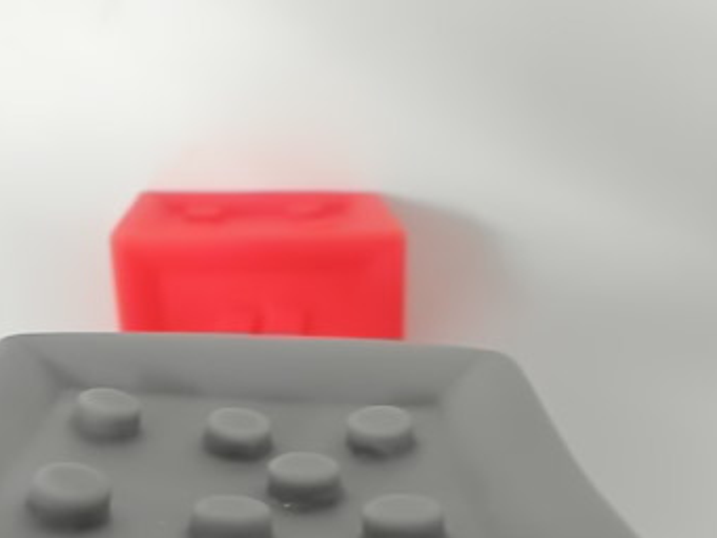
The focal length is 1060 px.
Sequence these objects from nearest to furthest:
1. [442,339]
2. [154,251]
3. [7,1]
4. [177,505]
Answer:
[177,505] → [154,251] → [7,1] → [442,339]

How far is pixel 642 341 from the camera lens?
10.21 inches

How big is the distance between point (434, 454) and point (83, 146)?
0.168 metres

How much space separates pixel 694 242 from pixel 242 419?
0.618 ft

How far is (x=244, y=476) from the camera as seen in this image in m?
0.084

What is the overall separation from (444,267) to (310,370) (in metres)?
0.152

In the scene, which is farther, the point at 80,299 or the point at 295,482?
the point at 80,299

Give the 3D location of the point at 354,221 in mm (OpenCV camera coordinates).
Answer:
(-1, -9, 212)

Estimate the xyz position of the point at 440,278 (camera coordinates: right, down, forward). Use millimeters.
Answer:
(19, 2, 252)

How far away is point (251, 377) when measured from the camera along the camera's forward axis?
10.1cm

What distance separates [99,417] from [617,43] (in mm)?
186

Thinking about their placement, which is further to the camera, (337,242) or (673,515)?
(673,515)

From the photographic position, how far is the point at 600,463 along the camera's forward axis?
265 millimetres

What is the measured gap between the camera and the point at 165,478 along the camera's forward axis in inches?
3.26

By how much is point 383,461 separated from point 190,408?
1.9 centimetres

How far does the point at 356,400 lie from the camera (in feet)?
0.332

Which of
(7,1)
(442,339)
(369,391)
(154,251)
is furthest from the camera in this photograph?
(442,339)

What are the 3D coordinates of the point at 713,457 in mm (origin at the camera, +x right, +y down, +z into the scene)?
(86, 46, 267)

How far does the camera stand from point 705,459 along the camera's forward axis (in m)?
0.267

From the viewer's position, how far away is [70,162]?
0.239 meters

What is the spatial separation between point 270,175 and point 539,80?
63mm

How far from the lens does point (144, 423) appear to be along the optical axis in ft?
0.304
